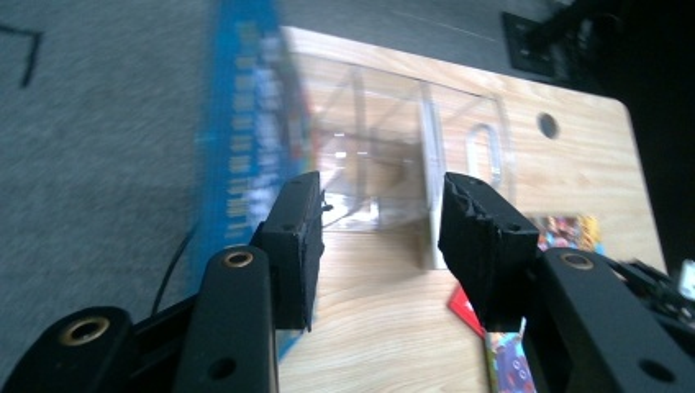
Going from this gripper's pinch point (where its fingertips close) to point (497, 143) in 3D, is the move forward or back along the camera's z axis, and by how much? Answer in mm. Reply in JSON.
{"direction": "forward", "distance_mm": 270}

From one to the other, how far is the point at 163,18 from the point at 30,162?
1.814ft

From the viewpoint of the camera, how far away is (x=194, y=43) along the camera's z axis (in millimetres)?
1102

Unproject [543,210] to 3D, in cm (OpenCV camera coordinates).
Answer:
(32.6, 2.4, 58.3)

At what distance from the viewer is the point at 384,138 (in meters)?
0.491

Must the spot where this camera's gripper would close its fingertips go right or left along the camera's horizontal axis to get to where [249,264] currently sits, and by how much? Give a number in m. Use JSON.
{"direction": "left", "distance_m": 0.030}

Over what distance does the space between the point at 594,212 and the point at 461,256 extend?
0.681 metres

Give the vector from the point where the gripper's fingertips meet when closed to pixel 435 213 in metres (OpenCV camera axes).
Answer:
(0.077, 0.011, 0.236)

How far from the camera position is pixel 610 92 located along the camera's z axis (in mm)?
1497

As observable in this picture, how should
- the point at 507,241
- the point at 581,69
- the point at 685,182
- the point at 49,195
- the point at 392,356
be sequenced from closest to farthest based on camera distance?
the point at 507,241
the point at 392,356
the point at 49,195
the point at 685,182
the point at 581,69

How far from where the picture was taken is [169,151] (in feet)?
3.281

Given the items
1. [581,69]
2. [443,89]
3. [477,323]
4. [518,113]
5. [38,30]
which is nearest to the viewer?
[443,89]

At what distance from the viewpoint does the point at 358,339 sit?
1.354 ft

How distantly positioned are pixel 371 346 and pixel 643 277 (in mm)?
413

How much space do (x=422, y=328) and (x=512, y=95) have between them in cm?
42.9

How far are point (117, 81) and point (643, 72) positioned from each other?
72.52 inches

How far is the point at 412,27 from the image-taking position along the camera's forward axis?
147.7 centimetres

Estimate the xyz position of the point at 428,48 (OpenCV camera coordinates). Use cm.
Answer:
(34.8, -62.0, 148.5)

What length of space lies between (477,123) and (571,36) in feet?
5.969

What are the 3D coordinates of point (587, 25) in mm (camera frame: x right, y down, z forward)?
(1163, -821, 1692)

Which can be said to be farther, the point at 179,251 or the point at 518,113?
the point at 179,251

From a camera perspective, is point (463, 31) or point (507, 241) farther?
point (463, 31)

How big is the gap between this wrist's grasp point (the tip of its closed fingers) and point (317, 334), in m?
0.324

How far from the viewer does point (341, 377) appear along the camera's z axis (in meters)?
0.396

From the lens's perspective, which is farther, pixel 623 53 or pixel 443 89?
pixel 623 53

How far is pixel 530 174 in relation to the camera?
59.0cm

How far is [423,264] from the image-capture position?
470 mm
